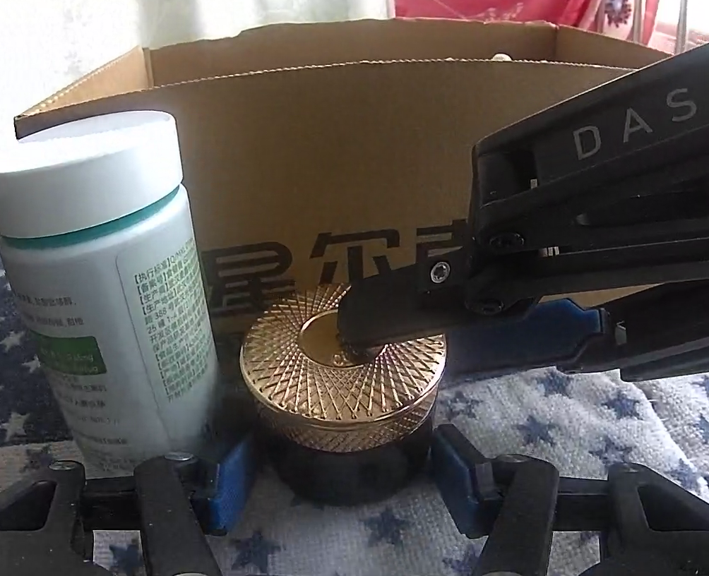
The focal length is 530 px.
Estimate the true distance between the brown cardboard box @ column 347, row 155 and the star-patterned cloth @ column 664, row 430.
approximately 0.131 m
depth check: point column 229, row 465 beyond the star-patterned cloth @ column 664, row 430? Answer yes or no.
no
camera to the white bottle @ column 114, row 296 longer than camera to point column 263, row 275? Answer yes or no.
no
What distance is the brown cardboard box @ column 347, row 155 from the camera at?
approximately 0.143 m
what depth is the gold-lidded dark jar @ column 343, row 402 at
approximately 0.116 m
